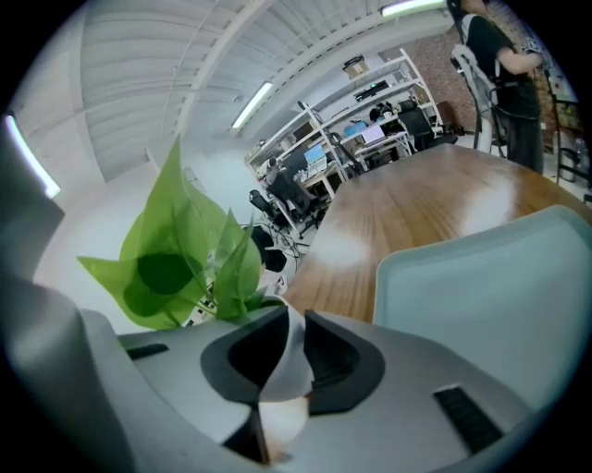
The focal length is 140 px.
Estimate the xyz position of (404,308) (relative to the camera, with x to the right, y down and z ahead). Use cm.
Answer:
(12.6, 8.6, 12.6)

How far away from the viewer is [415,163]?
1.291 feet

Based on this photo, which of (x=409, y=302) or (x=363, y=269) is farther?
(x=363, y=269)

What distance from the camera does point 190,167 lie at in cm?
203.5

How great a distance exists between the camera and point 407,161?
1.481 feet

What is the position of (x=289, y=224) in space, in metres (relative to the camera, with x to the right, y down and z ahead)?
(-0.129, -0.183, 2.901)

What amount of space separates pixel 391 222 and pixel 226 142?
12.643ft

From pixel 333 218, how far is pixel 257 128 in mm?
3789

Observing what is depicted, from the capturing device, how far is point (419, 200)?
247 mm

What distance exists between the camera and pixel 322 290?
221 millimetres

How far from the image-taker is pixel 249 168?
317.0 cm

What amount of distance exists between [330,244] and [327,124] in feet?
8.478

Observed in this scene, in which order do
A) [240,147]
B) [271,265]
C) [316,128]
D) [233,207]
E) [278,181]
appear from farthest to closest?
[240,147]
[233,207]
[316,128]
[278,181]
[271,265]

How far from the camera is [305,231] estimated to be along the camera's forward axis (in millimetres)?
2367

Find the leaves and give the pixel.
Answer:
[177, 264]

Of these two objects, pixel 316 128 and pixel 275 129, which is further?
pixel 275 129

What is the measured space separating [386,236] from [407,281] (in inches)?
4.33

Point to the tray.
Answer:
(490, 297)

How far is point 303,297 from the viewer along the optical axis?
0.759ft
